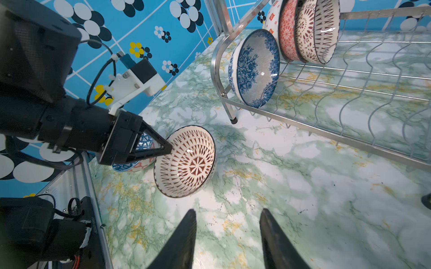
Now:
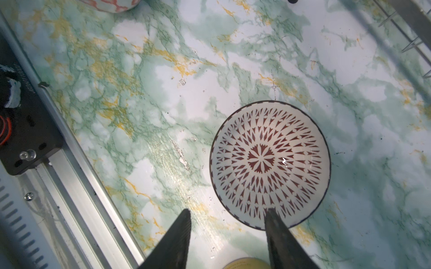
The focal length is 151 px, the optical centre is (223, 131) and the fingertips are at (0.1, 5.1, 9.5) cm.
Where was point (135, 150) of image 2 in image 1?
[146, 259]
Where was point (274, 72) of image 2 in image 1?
[233, 166]
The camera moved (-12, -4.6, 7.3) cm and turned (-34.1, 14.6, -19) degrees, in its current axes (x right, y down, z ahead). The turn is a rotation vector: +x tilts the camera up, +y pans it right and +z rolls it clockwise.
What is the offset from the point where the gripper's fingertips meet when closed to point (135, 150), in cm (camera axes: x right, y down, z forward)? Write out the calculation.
Match in image 1: (146, 259)
Lens distortion: small
Without the rotation = (146, 259) rotated by (34.1, -14.6, 19) degrees = (91, 125)
Shift in x = 91 - 135 = -44 px
Pixels from centre = 91 - 223 = -132 px
Depth = (focal length * move right - pixels from centre * move ahead) / shift = (151 * (-12) - (-132) * 7.3) / (-44) = (-1812 - (-963.6)) / (-44) = -848.4 / (-44) = 19.3 cm
Right of the camera: about -11.5 cm
Down from the camera: about 2.2 cm
From the fingertips = (right, down, depth) - fingertips = (-11.5, 2.2, 19.3) - (0.1, 5.1, 9.5) = (-11.6, -2.9, 9.8) cm
Between the fingers? no
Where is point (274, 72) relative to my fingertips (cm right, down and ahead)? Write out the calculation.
Match in image 1: (233, 166)
Lens distortion: small
Without the rotation = (233, 166) rotated by (34.1, -14.6, 19) degrees = (196, 68)
Shift in x = 196 - 274 = -78 px
Pixels from centre = 196 - 223 = -27 px
Depth = (focal length * move right - pixels from centre * move ahead) / shift = (151 * (-12) - (-27) * 7.3) / (-78) = (-1812 - (-197.1)) / (-78) = -1614.9 / (-78) = 20.7 cm
Right of the camera: about 6.9 cm
Down from the camera: about -7.6 cm
From the fingertips = (right, down, depth) - fingertips = (6.9, -7.6, 20.7) - (0.1, 5.1, 9.5) = (6.8, -12.7, 11.2) cm
Between the fingers? no
